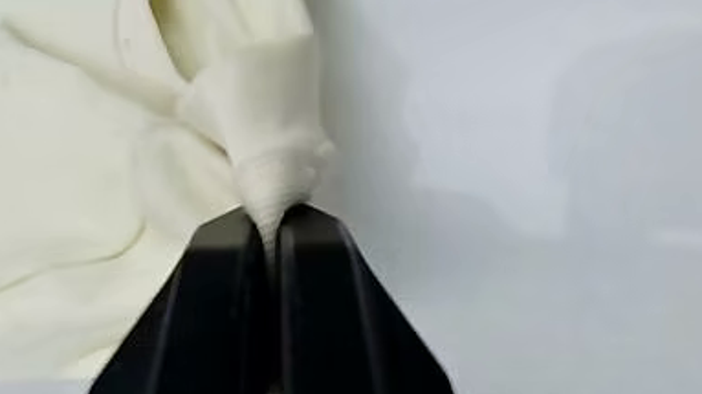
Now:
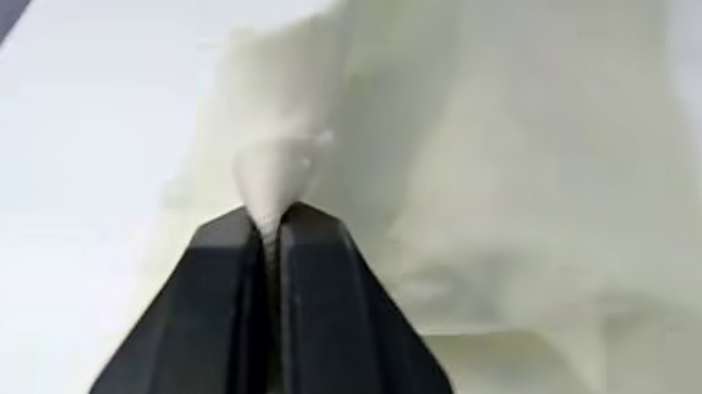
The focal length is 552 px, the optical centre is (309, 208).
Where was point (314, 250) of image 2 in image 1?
on the gripper
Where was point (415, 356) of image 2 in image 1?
on the gripper
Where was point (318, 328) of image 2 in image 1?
on the gripper
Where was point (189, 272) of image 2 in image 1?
on the gripper
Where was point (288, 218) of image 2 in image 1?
on the gripper
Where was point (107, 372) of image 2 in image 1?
on the gripper
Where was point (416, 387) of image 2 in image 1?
on the gripper
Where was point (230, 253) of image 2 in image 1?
on the gripper
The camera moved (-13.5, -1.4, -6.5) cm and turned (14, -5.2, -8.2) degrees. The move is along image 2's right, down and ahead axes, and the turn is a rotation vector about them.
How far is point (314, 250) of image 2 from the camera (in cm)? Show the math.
Match in image 1: it moves with the camera, so can't triangulate
Estimated depth ≈ 7.4 cm
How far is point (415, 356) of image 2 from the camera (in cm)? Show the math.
Match in image 1: it moves with the camera, so can't triangulate
Estimated depth ≈ 6.3 cm
